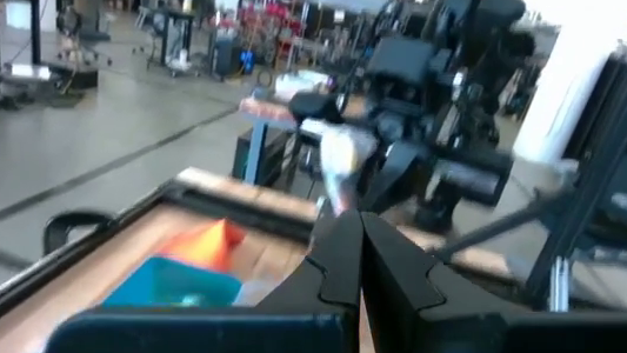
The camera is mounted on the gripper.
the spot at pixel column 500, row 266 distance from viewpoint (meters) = 0.77
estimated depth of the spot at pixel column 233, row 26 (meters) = 5.42
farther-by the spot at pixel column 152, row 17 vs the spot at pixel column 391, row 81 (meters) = 5.30
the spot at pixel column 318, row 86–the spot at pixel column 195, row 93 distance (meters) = 3.44
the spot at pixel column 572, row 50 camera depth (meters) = 4.41
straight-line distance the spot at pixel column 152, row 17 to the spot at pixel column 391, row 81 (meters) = 6.26
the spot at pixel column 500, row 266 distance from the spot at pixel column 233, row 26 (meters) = 5.41
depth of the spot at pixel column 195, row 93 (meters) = 5.23
